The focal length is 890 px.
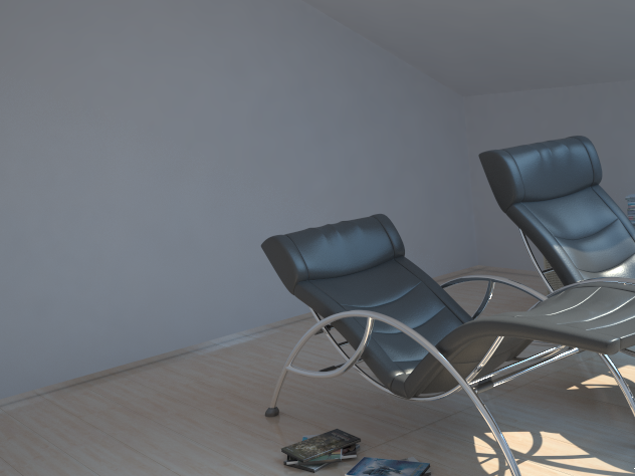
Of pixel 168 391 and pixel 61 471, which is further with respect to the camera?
pixel 168 391

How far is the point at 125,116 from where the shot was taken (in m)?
5.74

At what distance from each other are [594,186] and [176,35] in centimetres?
289

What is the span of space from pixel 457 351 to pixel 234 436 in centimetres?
142

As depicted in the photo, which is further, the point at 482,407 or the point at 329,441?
the point at 329,441

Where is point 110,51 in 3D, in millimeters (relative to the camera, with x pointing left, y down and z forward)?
(1315, -1183, 5656)

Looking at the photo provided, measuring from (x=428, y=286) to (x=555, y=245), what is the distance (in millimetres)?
658

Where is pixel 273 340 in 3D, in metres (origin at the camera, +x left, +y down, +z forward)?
(0.30, 0.71, 6.16)

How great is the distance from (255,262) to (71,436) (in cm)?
206

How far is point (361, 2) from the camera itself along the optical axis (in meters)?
6.23

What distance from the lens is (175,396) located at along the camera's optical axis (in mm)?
5185

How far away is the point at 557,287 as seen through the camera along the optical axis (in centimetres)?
586

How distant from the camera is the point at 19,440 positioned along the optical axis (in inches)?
187

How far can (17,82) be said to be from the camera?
5328 mm

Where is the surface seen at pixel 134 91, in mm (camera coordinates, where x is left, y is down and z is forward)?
(1184, -945, 5765)

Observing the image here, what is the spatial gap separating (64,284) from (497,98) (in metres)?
3.74

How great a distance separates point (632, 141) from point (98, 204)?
3704 mm

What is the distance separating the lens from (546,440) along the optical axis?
12.9ft

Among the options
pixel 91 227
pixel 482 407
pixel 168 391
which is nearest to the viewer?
pixel 482 407

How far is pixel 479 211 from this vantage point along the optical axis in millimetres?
7604

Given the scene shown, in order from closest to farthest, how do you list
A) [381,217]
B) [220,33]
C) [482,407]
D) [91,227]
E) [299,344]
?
[482,407] → [299,344] → [381,217] → [91,227] → [220,33]

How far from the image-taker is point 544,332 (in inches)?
124

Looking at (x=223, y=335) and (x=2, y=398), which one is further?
(x=223, y=335)
